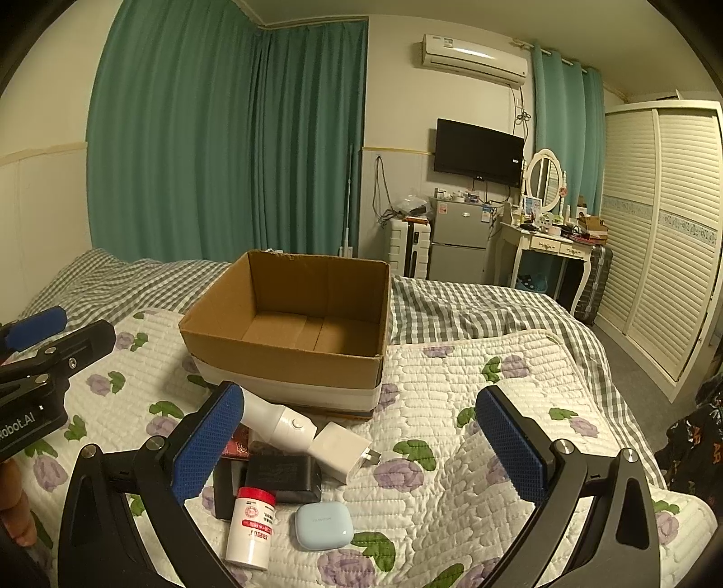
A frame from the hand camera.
range to the dressing table at pixel [556, 244] (centimeters) = 160.8
small fridge pixel = [457, 247]
white charger plug position in the image = [341, 452]
pixel of the floral quilt = [475, 452]
the spot at pixel [178, 197]–the spot at pixel [246, 375] distance (centimeters) = 145.6
3D distance between the spot at pixel [374, 162] and the spot at pixel [501, 518] (centimeters) = 223.8
